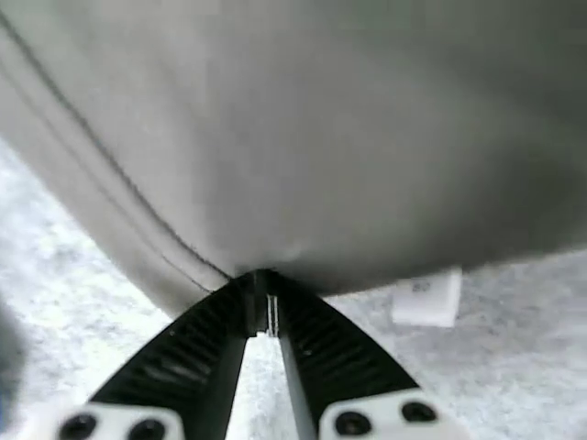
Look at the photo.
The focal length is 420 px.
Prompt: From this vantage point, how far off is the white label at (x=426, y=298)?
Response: 0.146 meters

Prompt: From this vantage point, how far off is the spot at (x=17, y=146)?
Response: 0.116 meters

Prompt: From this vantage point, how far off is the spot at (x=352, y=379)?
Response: 0.112 meters

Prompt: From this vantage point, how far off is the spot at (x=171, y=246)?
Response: 0.158 meters

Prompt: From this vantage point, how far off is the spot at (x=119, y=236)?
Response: 0.153 meters

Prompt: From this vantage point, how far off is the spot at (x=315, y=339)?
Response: 0.128 meters

